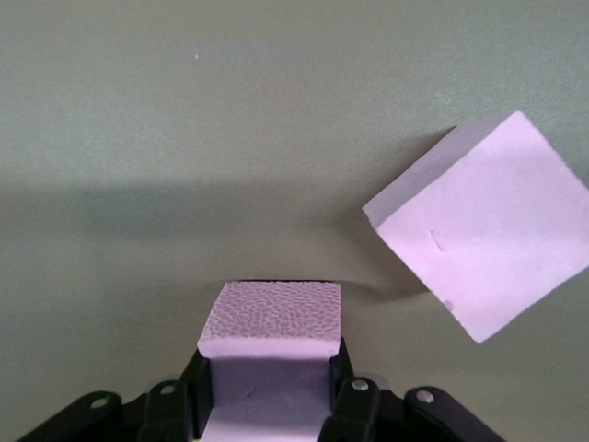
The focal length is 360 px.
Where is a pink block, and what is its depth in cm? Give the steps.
Pixel: (485, 218)
Edge pixels: (422, 281), (562, 162)
Size in pixels = √((562 − 422)² + (281 − 162)²) = 184 px
Actual size ≈ 6.1 cm
Distance from the camera = focal length × actual size ÷ size in pixels = 360 × 6.1 ÷ 184 = 11.9 cm
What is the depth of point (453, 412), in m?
0.10
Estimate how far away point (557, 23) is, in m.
0.16
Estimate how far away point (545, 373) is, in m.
0.19
